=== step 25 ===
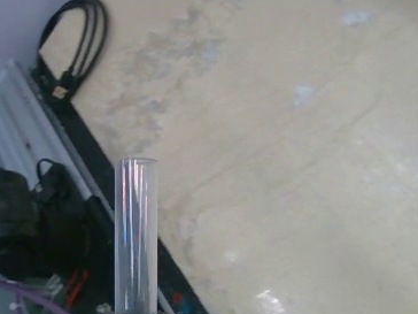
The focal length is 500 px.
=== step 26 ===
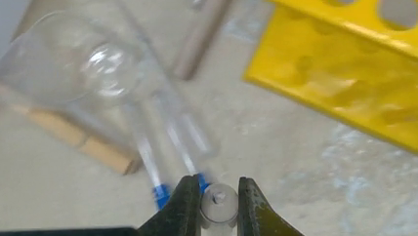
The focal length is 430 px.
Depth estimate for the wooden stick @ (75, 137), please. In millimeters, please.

309 millimeters

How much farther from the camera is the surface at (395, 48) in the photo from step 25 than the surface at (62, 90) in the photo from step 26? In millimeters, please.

69 millimeters

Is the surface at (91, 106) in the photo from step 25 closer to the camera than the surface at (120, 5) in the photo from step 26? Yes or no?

no

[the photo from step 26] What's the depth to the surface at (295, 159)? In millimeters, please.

296 millimeters

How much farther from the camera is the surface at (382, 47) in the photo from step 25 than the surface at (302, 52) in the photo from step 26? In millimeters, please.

117 millimeters

